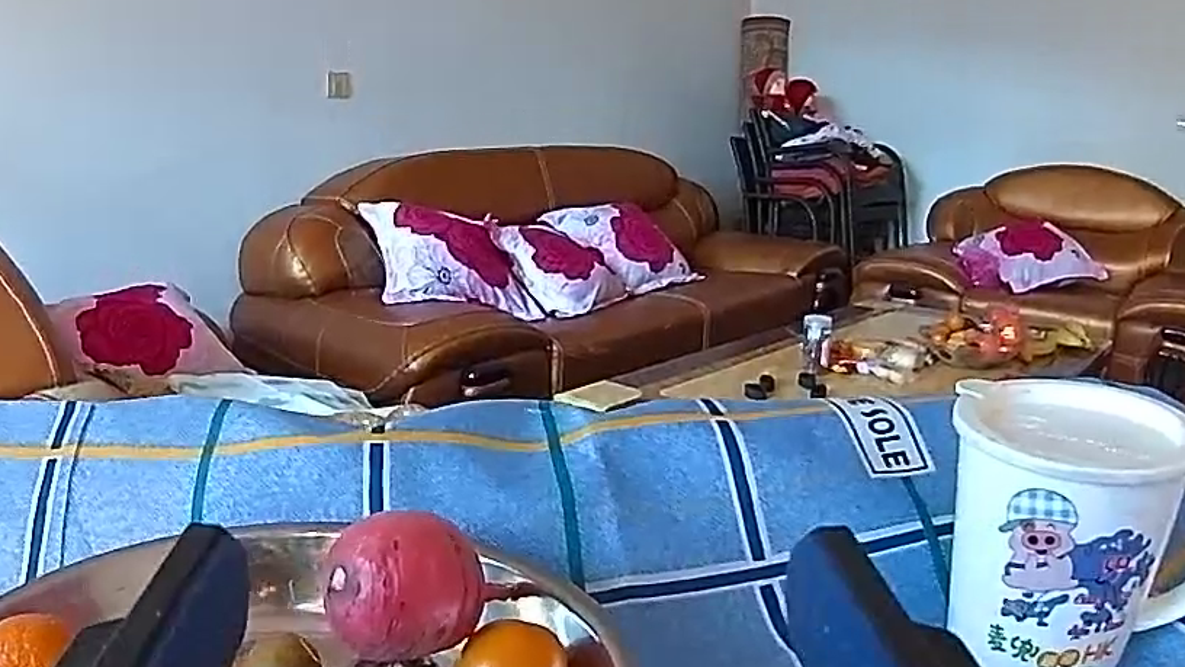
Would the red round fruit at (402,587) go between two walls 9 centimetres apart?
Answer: Yes.
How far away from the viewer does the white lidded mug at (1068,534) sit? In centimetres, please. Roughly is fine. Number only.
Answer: 24
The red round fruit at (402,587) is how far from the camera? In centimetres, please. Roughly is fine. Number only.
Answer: 26
